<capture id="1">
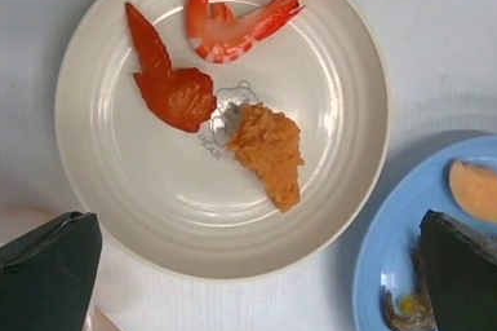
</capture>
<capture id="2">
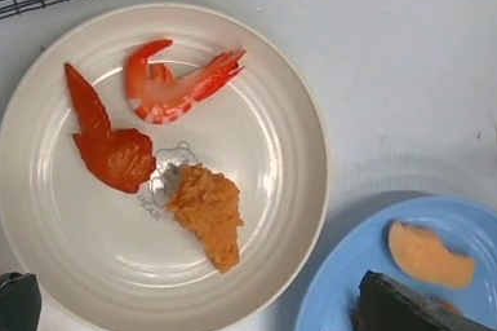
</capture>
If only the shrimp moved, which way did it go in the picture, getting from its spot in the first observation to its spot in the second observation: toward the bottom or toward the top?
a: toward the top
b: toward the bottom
b
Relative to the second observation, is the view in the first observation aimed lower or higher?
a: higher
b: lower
b
